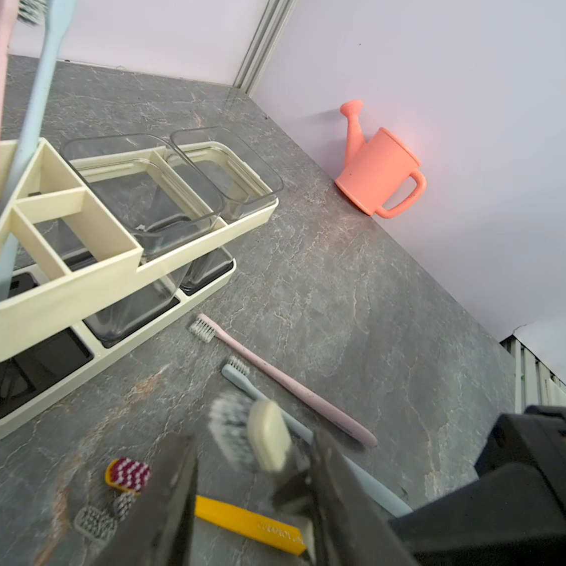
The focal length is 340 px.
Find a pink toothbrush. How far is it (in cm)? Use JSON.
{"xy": [202, 327], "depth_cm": 28.1}
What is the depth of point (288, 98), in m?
0.729
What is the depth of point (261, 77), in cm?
75.1
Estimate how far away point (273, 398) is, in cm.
27.7
